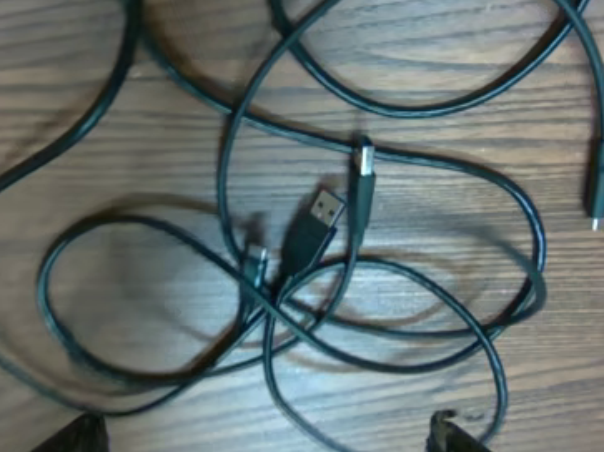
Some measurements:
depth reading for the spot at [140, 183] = 233 millimeters
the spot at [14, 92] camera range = 213 millimeters
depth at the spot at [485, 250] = 257 millimeters
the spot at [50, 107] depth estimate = 216 millimeters
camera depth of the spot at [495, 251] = 258 millimeters
